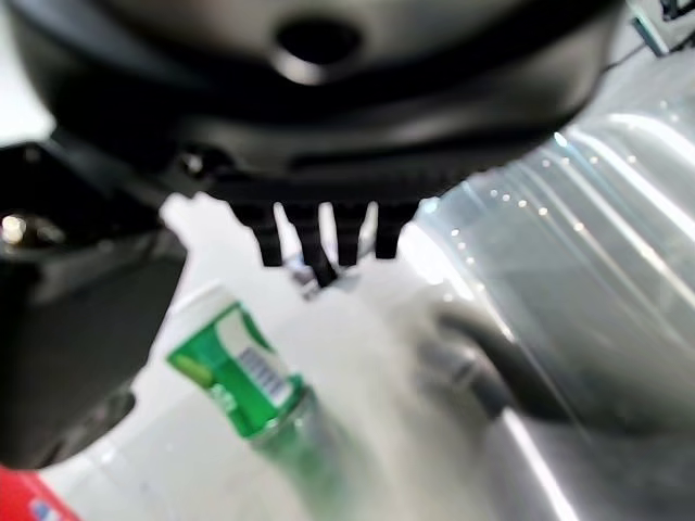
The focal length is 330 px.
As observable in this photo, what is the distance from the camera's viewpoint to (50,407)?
0.06 m

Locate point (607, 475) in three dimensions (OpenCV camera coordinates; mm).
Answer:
(68, 53, 84)

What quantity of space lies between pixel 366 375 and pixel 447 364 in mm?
58

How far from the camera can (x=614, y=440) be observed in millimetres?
89

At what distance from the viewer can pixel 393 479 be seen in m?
0.11

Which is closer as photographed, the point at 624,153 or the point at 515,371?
the point at 515,371

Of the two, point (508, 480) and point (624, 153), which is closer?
point (508, 480)

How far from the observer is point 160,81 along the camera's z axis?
0.04m

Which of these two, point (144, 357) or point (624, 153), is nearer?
point (144, 357)

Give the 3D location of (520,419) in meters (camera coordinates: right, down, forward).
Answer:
(0.057, 0.048, 0.106)

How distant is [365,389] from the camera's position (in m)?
0.18

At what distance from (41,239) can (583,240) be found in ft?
0.77

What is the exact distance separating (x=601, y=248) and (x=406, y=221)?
12.0cm

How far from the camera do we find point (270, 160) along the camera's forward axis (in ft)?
0.18

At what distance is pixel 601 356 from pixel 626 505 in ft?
0.16

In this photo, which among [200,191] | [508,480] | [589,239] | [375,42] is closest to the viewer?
[375,42]

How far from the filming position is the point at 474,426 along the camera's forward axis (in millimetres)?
113

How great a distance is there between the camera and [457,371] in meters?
0.14

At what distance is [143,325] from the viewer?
2.78 inches

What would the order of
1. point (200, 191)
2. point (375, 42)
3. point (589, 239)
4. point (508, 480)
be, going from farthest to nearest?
point (589, 239) → point (508, 480) → point (200, 191) → point (375, 42)

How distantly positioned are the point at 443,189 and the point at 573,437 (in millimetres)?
85

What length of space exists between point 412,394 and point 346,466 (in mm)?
42

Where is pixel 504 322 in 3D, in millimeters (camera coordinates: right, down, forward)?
(71, 23, 145)
